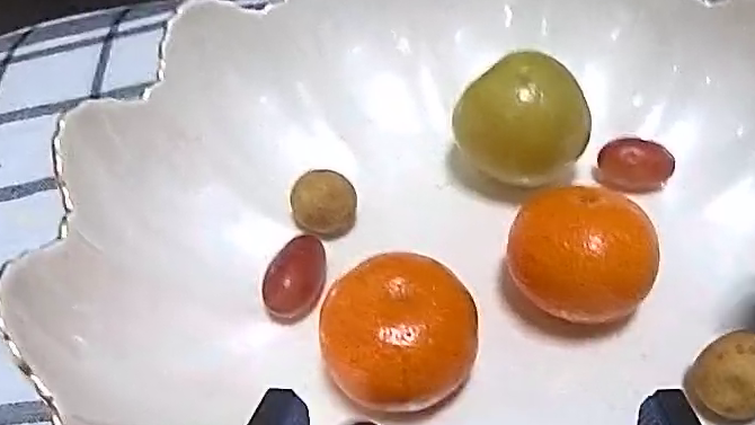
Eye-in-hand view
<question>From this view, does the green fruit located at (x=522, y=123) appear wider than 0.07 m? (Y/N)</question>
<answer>N</answer>
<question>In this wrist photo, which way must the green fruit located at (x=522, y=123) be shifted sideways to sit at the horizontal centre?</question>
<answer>Left</answer>
